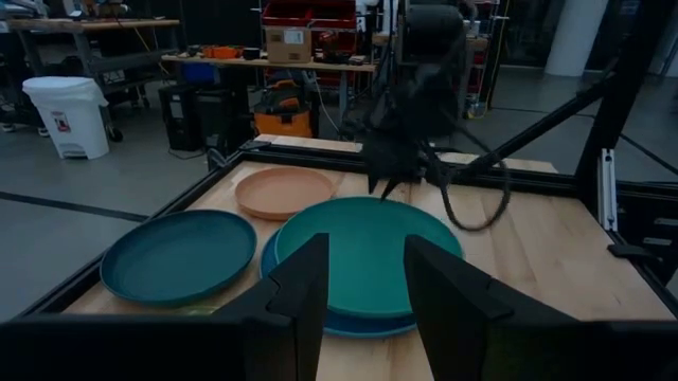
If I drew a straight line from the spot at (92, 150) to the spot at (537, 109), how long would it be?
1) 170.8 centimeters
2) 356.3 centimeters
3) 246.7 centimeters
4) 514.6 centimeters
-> 4)
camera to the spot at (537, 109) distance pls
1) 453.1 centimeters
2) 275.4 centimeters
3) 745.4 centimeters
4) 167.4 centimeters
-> 1)
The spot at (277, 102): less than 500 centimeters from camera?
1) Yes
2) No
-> 1)
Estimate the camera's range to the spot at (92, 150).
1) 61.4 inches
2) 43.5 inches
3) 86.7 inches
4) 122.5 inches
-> 4)
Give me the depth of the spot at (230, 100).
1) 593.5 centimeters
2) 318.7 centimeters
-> 2)
